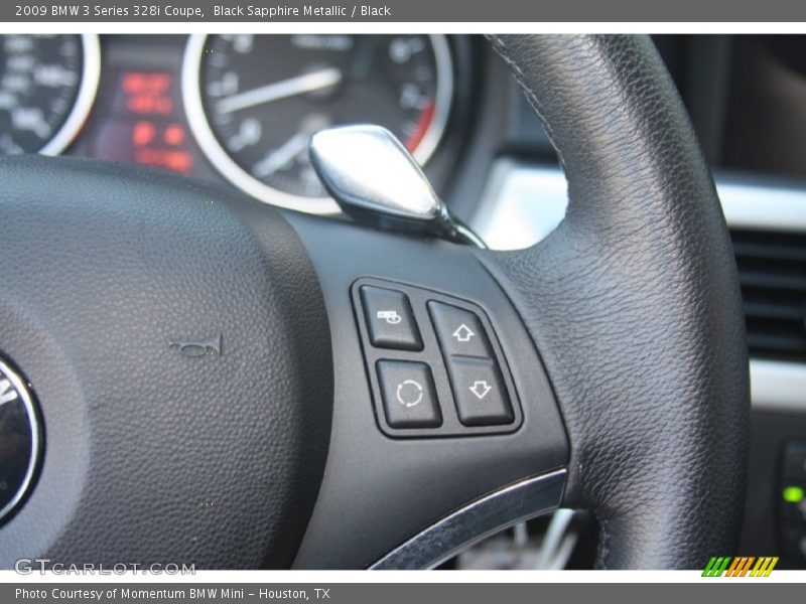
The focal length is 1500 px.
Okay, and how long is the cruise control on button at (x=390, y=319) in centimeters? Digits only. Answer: 2.0
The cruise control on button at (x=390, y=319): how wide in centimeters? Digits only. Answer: 1.2
